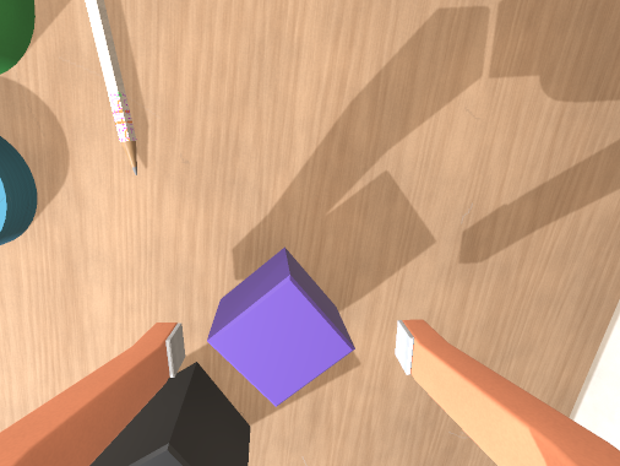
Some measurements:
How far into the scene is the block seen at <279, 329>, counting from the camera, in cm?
13 centimetres
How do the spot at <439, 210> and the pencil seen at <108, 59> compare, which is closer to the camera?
the pencil seen at <108, 59>
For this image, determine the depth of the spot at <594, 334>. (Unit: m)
0.20 metres
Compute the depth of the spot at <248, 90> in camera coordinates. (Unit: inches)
6 inches
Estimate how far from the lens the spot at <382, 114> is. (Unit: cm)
16 centimetres
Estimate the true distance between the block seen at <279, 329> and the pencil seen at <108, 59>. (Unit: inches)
5 inches
